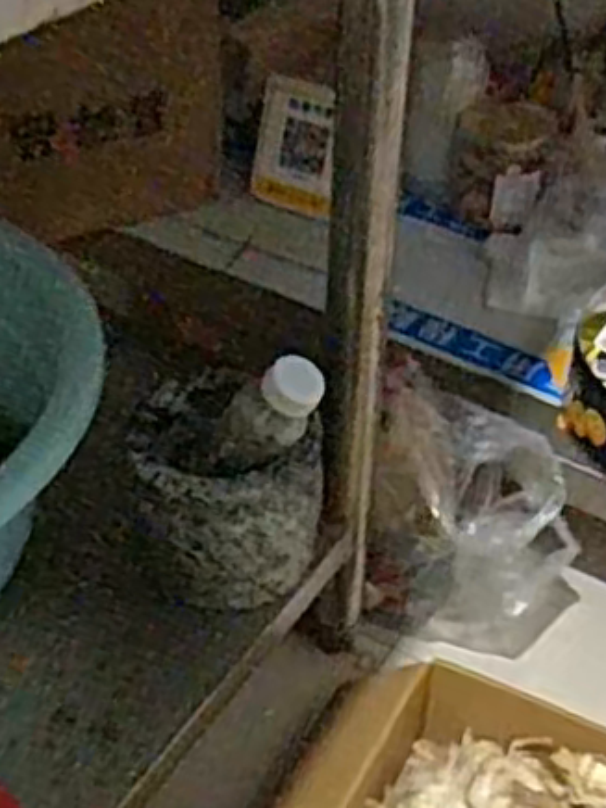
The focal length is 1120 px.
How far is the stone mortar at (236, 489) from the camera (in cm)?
84.1
